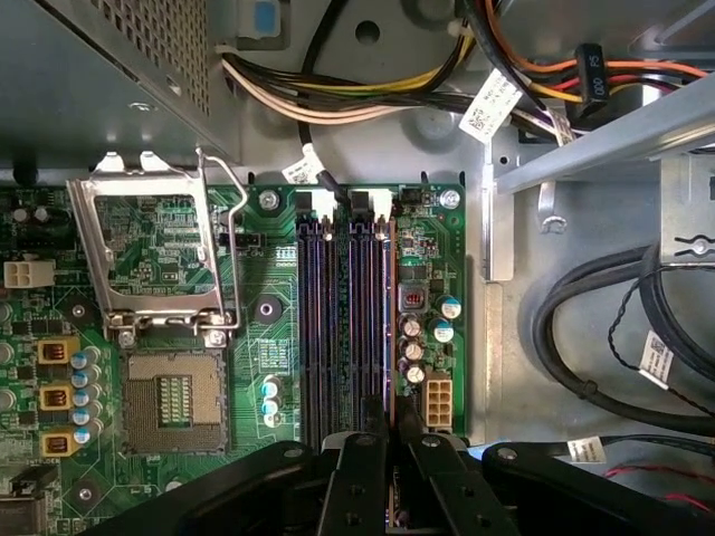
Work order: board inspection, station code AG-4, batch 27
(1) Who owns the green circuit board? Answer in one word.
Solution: Unknown
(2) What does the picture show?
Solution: A black gripper reaches over a green circuit board inside an open metal computer case with cables around it.
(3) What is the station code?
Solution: The station code is AG-4.
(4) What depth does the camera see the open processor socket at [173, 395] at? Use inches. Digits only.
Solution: 7.0
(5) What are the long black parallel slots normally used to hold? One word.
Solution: Memory
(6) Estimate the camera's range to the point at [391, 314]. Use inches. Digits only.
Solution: 6.7
